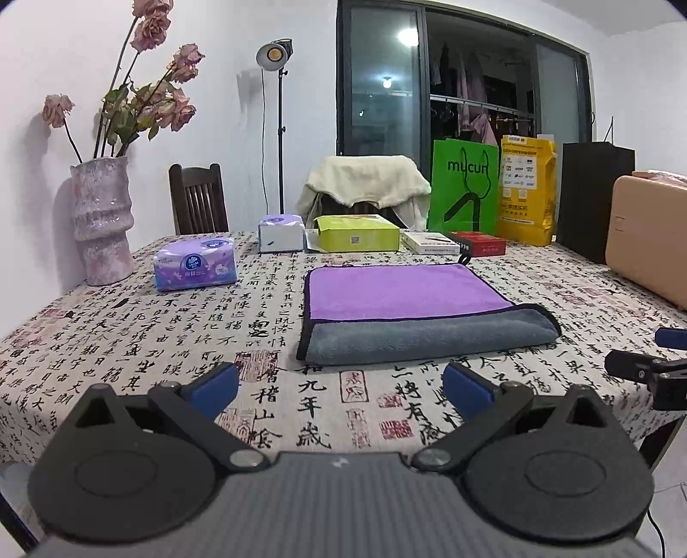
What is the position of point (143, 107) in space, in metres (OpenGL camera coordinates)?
(-0.389, 0.349, -0.468)

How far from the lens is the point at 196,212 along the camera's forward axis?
1104 mm

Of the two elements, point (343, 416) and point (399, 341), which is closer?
point (343, 416)

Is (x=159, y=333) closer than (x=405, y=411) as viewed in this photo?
No

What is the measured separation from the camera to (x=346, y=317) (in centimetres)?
37.4

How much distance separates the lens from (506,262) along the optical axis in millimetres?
616

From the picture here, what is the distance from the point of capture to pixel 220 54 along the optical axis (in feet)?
3.95

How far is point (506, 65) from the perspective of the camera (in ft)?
9.49

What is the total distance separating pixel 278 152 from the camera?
1837mm

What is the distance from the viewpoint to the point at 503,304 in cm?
40.5

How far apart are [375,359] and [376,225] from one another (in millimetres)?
457

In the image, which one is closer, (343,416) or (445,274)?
(343,416)

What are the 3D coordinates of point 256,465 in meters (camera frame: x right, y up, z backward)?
(-0.017, -0.036, -0.056)

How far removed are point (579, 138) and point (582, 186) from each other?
230.4 cm

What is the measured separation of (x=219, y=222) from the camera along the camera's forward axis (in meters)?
1.31

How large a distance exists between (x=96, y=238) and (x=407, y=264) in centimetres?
58.2

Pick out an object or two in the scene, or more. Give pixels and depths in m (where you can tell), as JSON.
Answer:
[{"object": "flower vase", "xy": [101, 218], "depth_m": 0.449}, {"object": "green bag", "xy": [466, 185], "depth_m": 0.762}, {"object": "towel stand tissue packs", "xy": [195, 263], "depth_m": 0.457}, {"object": "tan case", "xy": [648, 236]}, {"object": "table", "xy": [129, 343], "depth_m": 0.312}, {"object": "green box", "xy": [356, 231], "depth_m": 0.664}]

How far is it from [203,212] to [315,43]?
1.55 m
